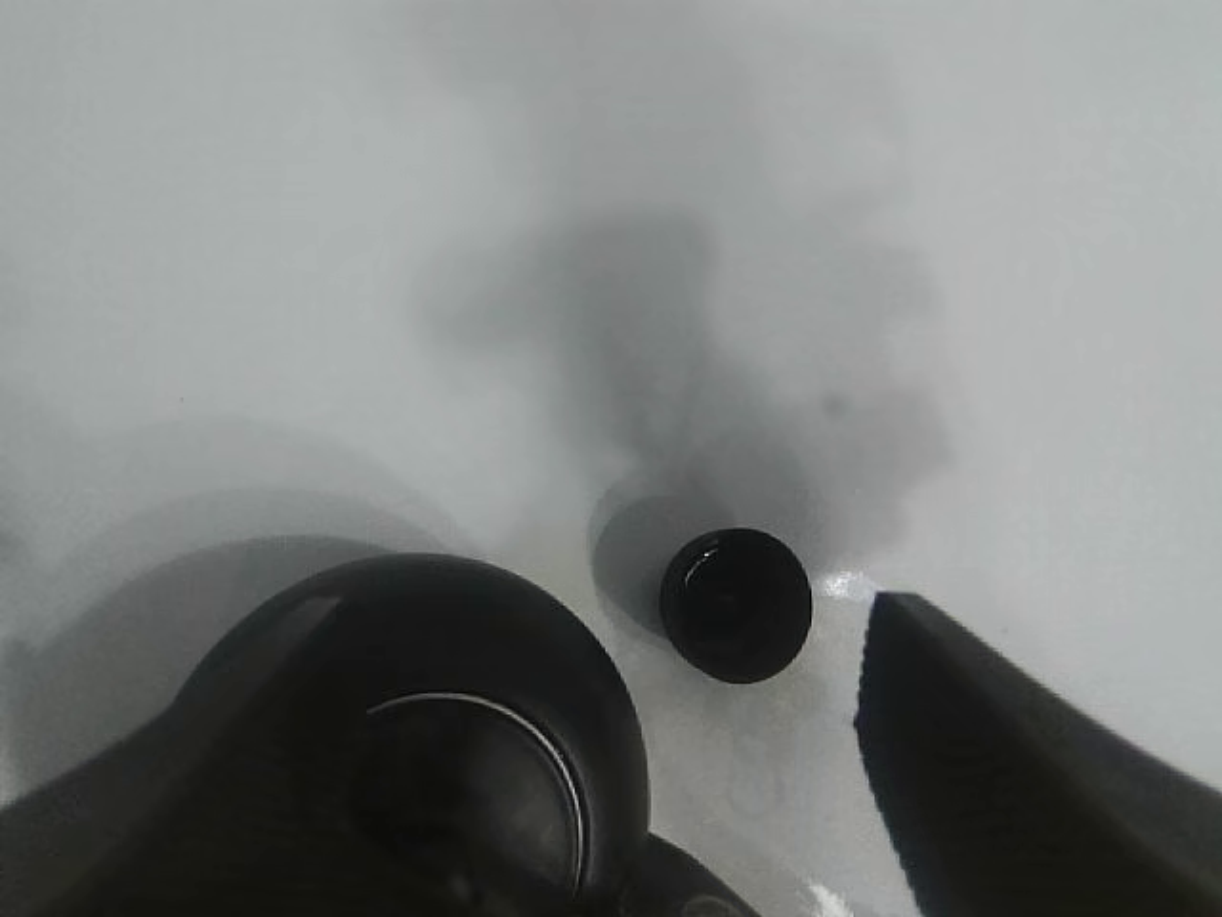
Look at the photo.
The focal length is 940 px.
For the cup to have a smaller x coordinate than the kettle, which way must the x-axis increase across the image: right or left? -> left
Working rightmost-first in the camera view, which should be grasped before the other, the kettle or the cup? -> the cup
